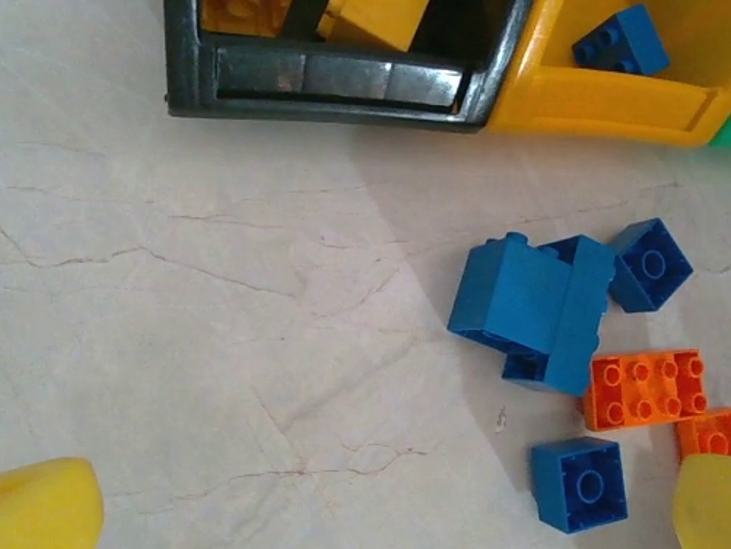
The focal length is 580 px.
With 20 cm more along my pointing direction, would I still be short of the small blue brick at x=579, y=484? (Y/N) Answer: N
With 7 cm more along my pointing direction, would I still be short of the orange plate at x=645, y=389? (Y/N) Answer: Y
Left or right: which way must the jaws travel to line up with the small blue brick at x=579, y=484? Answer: right
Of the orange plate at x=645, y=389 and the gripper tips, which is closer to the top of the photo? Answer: the orange plate at x=645, y=389
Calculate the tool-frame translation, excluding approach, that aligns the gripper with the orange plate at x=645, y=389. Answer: right by 11.8 cm and down by 8.7 cm
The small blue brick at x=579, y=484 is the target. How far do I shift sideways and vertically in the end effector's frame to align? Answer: right by 8.1 cm and down by 10.9 cm
